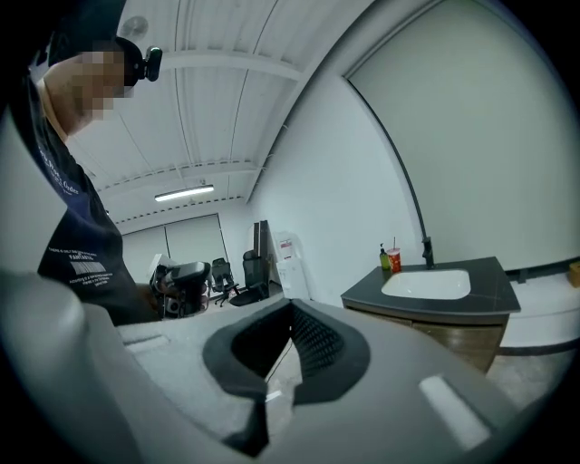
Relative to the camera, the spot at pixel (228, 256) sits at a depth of 3.95m.
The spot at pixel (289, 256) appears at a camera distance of 2.10m.
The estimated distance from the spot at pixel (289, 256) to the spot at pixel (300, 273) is 0.32m.
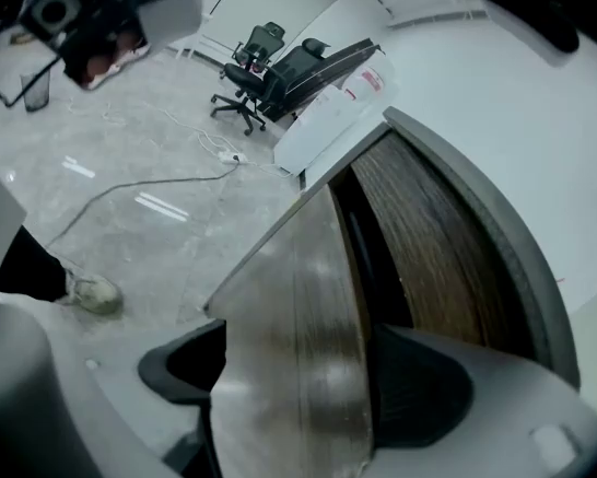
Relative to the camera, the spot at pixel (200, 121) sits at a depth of 1.08m.
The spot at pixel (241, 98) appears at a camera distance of 1.43m.
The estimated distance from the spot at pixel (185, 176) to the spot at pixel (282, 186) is 0.77m.
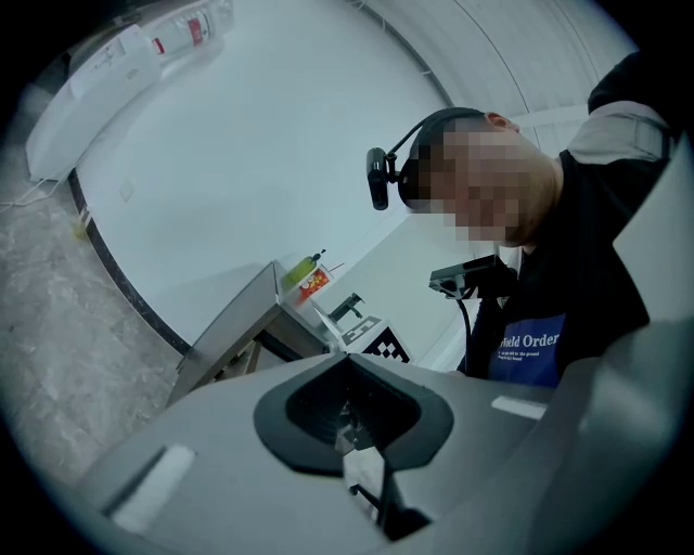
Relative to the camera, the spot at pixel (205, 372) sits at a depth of 0.24m.
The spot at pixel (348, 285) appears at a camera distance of 1.12m.
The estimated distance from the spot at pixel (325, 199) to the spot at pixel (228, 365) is 0.79m.
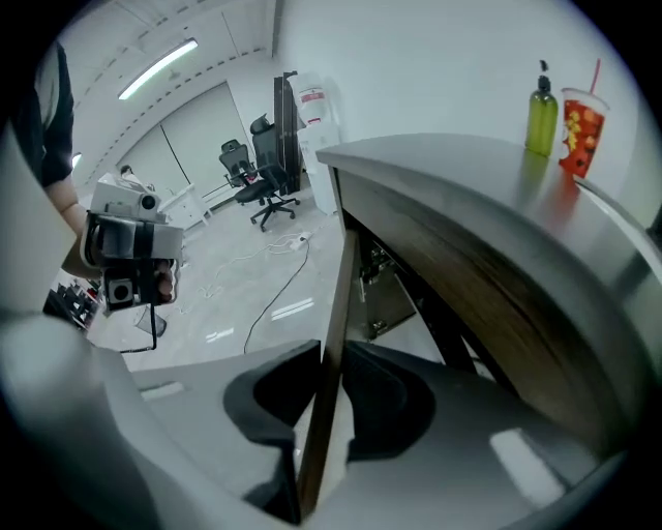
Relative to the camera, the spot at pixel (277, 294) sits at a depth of 1.03m.
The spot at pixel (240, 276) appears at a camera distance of 1.25m.
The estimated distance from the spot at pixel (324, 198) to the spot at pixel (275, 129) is 0.95m.
